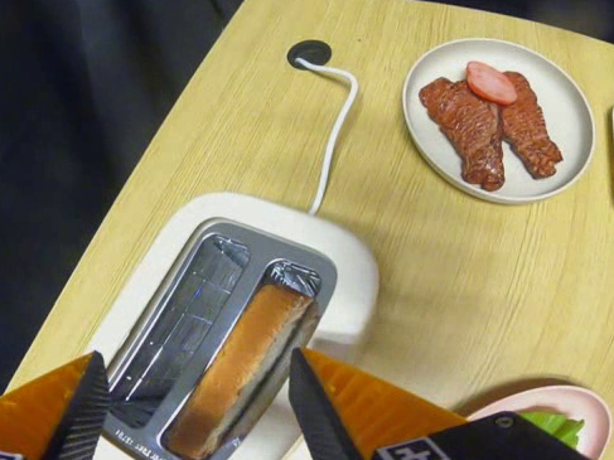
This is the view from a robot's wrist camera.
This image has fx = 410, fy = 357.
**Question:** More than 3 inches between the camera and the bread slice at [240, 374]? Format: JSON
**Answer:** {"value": true}

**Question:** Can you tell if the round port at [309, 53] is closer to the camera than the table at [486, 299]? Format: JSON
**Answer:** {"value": false}

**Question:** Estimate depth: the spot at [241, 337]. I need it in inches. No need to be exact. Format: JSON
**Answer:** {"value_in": 8}

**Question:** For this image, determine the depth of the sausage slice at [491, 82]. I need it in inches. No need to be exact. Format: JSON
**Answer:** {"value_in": 15}

